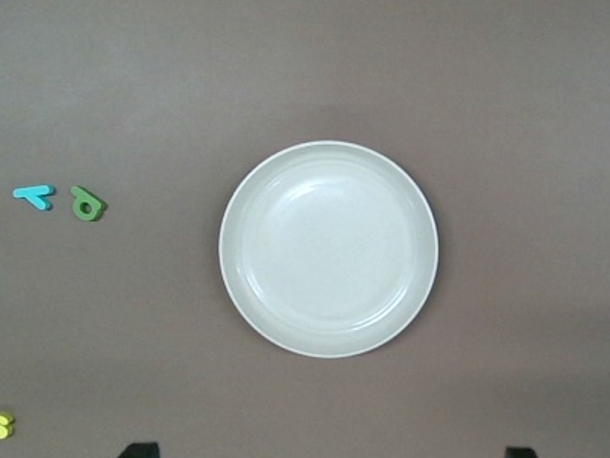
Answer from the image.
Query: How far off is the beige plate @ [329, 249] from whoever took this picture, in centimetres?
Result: 54.9
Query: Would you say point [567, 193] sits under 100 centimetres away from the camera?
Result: yep
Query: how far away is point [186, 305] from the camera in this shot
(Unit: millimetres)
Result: 578
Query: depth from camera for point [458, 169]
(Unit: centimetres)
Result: 53.1
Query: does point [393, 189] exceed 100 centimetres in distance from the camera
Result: nope
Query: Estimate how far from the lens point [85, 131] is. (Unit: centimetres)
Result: 57.5
